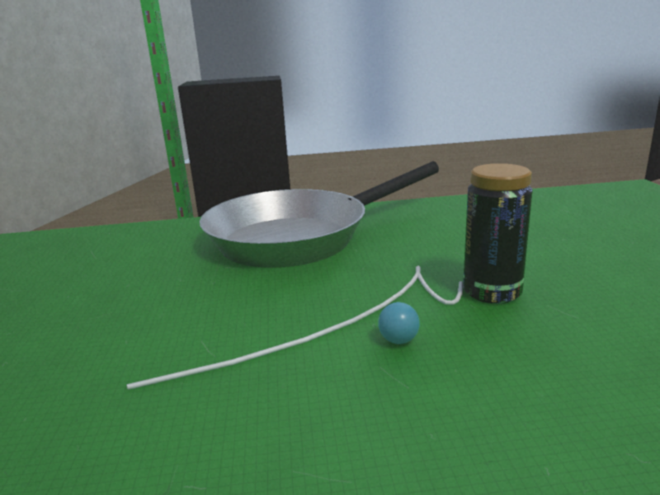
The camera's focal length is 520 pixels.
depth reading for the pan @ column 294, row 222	84 centimetres
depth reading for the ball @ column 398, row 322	49 centimetres
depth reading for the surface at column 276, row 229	82 centimetres
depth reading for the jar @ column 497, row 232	53 centimetres
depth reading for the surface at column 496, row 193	52 centimetres
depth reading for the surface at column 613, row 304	56 centimetres
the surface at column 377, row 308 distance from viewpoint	57 centimetres
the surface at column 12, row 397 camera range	46 centimetres
